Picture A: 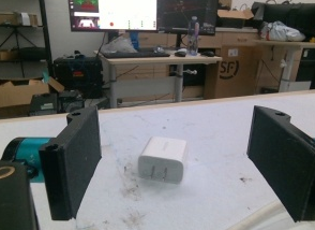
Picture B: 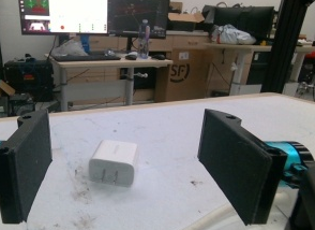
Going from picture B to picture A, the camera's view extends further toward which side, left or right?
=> Left.
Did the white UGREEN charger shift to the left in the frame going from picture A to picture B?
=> Yes.
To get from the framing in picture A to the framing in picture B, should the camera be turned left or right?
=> Right.
